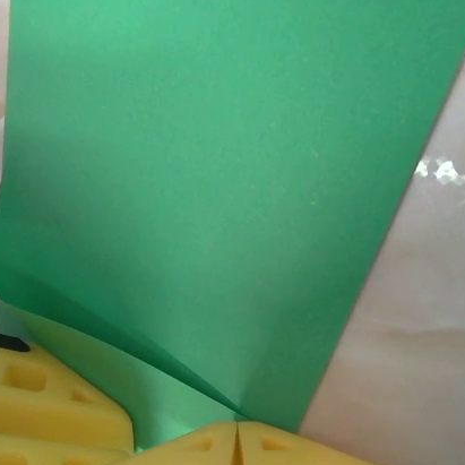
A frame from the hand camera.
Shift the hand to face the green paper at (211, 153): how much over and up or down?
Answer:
0.005 m to the left / 0.057 m up
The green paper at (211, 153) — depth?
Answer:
0.080 m
